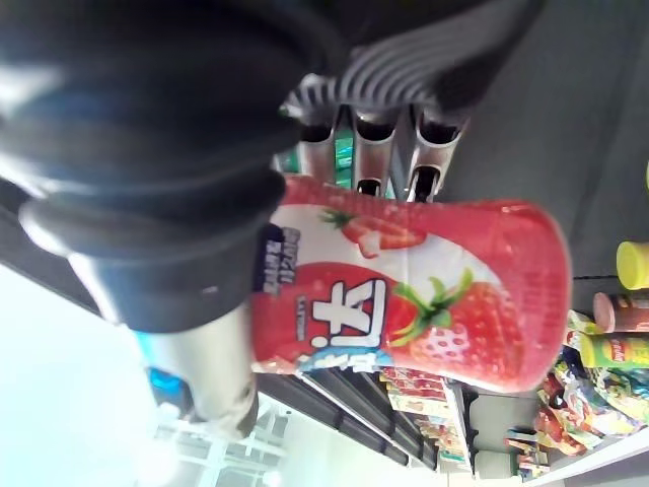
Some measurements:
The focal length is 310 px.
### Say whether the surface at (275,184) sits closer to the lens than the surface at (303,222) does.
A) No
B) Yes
B

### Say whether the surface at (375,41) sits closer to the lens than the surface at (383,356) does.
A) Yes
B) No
A

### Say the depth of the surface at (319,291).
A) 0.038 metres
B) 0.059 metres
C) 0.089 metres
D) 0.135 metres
C

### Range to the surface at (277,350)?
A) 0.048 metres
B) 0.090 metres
B

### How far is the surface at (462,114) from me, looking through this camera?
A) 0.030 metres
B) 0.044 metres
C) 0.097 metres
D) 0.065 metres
C

